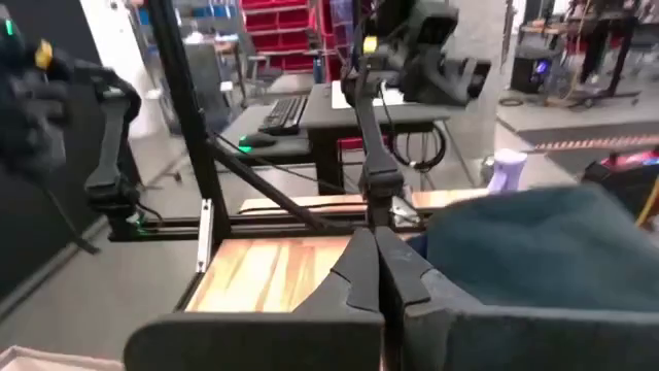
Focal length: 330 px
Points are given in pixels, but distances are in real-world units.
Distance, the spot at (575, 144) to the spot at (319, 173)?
3.21 metres

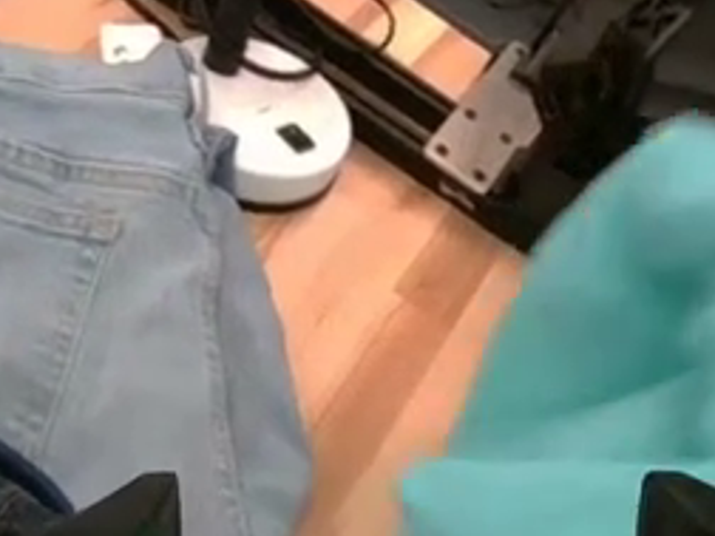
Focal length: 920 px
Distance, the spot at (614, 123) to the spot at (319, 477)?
0.27 metres

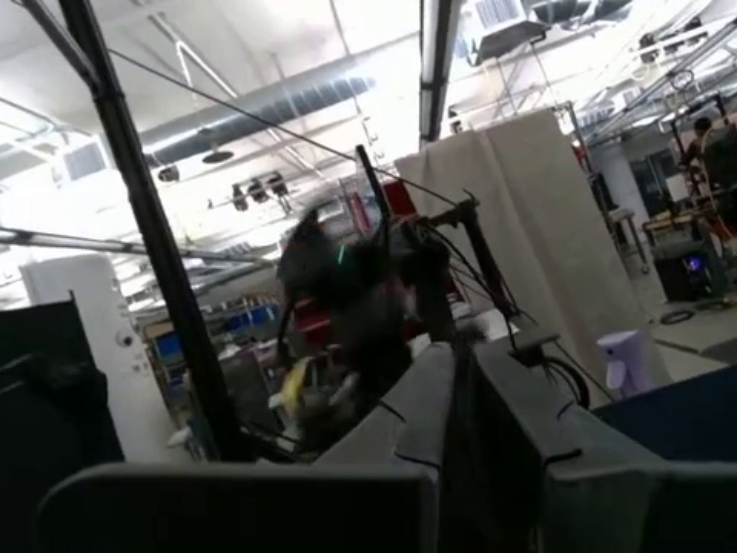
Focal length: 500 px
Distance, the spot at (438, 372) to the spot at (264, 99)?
4.76 metres

